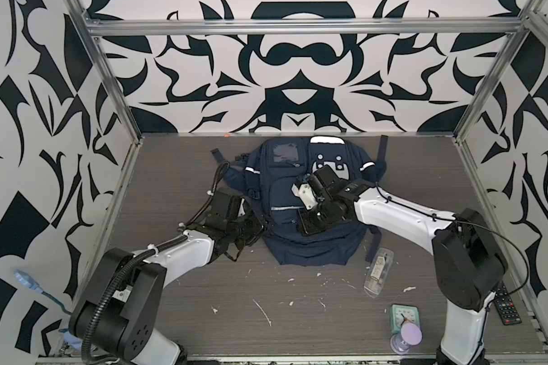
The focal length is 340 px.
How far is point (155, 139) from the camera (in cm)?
124.4
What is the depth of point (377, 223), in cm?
64.5
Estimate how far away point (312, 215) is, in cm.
81.5
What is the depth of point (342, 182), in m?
0.754
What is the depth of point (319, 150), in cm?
110.7
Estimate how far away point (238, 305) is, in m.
0.863
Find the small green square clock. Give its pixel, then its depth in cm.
(401, 314), 82.8 cm
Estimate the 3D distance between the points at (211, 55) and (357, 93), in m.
0.500
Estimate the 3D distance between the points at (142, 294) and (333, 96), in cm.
90.2
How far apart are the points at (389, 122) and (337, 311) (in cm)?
71.9
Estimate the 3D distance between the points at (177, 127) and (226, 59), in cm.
35.5
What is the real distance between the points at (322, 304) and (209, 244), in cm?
37.7
